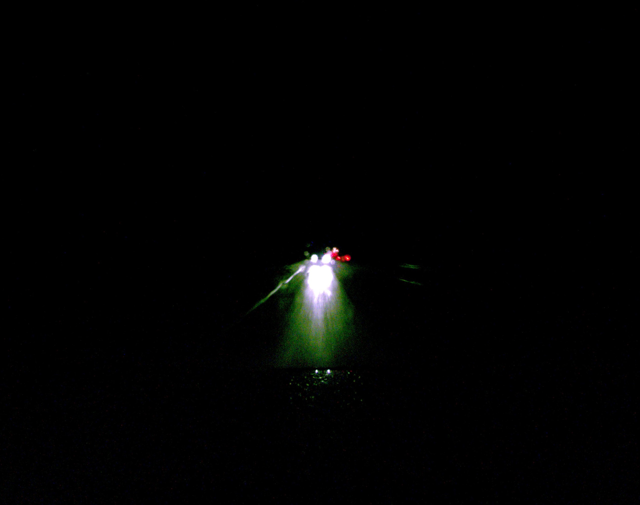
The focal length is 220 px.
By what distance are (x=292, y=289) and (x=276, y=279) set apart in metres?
2.36

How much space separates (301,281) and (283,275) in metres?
1.99

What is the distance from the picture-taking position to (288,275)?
48.5 ft

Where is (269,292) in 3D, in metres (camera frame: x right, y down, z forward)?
(-2.03, 1.48, 8.84)

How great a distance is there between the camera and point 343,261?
34693mm

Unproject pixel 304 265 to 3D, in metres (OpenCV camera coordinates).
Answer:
(-1.91, 1.26, 25.86)

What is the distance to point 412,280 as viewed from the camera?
13.6 metres

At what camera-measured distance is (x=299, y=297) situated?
27.7 feet

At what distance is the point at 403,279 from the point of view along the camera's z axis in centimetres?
1383

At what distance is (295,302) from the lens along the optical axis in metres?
7.61

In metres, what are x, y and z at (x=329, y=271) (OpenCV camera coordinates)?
(0.72, 1.45, 19.32)

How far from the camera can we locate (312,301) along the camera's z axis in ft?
25.6

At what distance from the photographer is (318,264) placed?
31.2 meters

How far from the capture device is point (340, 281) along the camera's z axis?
42.0 feet
